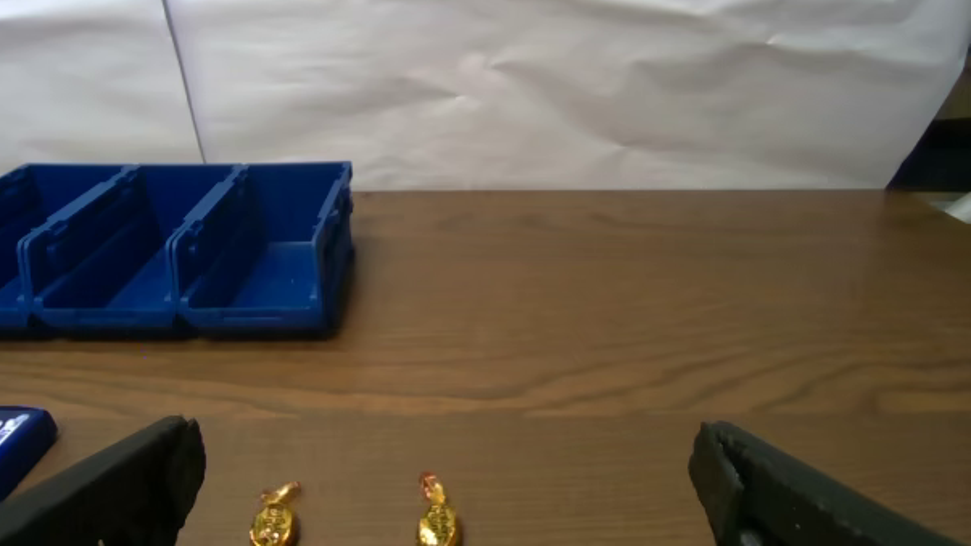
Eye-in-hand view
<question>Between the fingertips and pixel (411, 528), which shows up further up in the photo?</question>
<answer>the fingertips</answer>
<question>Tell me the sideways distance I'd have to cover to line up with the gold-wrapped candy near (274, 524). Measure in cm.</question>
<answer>8.7 cm left</answer>
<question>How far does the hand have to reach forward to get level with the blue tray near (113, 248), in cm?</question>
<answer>30.6 cm</answer>
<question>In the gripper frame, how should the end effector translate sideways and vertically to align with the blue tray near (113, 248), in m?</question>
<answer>0.286 m left; 0.122 m down</answer>
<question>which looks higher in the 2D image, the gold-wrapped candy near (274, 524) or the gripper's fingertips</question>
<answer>the gripper's fingertips</answer>
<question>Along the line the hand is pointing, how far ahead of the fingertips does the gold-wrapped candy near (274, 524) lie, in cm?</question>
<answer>8.7 cm</answer>
